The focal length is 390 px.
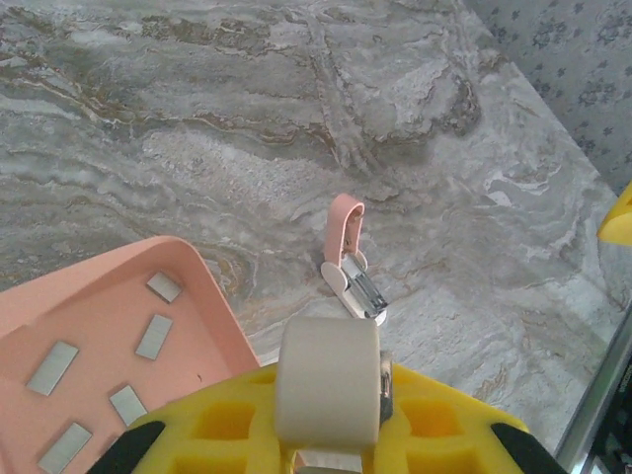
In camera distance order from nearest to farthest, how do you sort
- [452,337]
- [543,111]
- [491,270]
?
[452,337] < [491,270] < [543,111]

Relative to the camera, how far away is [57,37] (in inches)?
11.43

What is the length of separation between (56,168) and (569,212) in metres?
0.544

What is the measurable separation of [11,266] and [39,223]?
1.17 inches

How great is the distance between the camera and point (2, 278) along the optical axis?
22.2 cm

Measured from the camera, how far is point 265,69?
36.4 cm

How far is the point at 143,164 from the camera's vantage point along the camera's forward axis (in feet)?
0.926

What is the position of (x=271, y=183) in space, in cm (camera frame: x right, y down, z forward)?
(-4.1, -4.5, 32.2)

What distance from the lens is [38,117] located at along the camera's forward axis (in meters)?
0.263

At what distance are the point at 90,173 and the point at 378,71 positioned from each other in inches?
12.35

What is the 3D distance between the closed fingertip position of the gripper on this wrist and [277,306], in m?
0.196

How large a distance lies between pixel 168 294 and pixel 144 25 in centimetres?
23.7

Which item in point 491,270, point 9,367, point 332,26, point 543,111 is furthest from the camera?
point 543,111

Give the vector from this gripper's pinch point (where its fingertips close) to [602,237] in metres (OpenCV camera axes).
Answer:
(0.125, -0.035, 0.079)

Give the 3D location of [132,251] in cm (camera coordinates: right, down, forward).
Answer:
(-10.8, 0.8, 22.1)

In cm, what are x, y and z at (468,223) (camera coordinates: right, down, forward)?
(15.4, -1.5, 40.3)

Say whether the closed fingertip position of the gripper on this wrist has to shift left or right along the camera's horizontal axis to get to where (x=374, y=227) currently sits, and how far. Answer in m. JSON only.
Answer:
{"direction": "right", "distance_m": 0.047}

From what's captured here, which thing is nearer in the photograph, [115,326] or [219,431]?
[219,431]

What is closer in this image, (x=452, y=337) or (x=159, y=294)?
(x=159, y=294)

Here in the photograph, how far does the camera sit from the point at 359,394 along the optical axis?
5.6 cm

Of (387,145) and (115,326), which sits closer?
(115,326)

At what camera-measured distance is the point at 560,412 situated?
0.361m

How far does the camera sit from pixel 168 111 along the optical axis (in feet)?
1.004

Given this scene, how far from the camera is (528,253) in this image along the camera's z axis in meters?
0.426

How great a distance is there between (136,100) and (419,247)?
0.270 meters

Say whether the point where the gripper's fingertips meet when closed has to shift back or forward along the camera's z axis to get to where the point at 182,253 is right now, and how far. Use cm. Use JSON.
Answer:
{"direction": "forward", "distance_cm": 14.4}

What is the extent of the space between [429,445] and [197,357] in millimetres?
219
